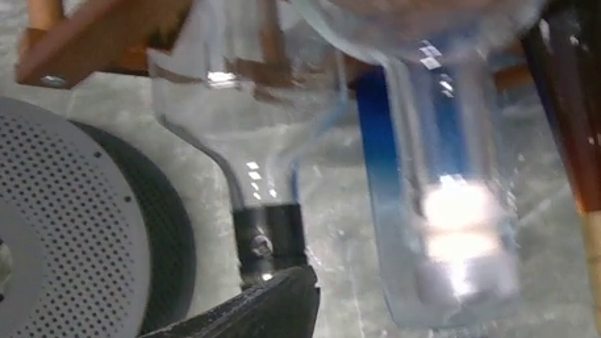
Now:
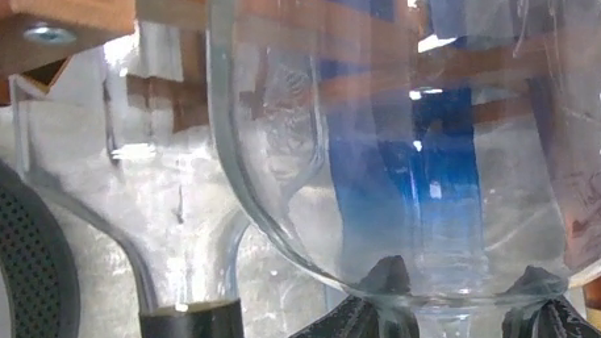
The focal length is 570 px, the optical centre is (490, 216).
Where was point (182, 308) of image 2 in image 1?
[259, 203]
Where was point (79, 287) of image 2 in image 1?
[195, 247]
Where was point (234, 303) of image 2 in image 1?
[295, 205]
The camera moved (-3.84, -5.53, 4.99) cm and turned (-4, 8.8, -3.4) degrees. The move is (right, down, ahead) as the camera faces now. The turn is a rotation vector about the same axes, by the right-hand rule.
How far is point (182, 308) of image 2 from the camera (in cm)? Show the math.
Match in image 1: (259, 203)
Lens distortion: small
Corrected for the turn = (259, 203) rotated by (4, -8.8, 3.4) degrees = (150, 143)
Parallax in y = 143 - 308 = -165 px
Pixels from centre = 143 - 216 = -73 px
Depth = (focal length * move down - pixels from centre * move ahead) / parallax = (570 * (-5.53) - (-73) * 4.99) / (-165) = (-3152.1 - (-364.27)) / (-165) = -2787.83 / (-165) = 16.9 cm
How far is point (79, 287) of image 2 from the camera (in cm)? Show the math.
Match in image 1: (195, 247)
Lens distortion: small
Corrected for the turn = (195, 247) rotated by (4, -8.8, 3.4) degrees = (73, 186)
Parallax in y = 186 - 287 = -101 px
Pixels from centre = 186 - 216 = -30 px
Depth = (focal length * move down - pixels from centre * move ahead) / parallax = (570 * (-5.53) - (-30) * 4.99) / (-101) = (-3152.1 - (-149.7)) / (-101) = -3002.4 / (-101) = 29.7 cm
